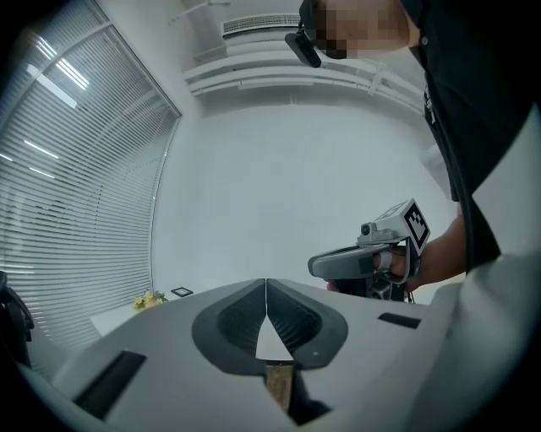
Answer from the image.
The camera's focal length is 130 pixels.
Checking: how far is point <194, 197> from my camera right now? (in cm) 106.9cm
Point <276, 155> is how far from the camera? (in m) 1.084m
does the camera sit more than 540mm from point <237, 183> yes
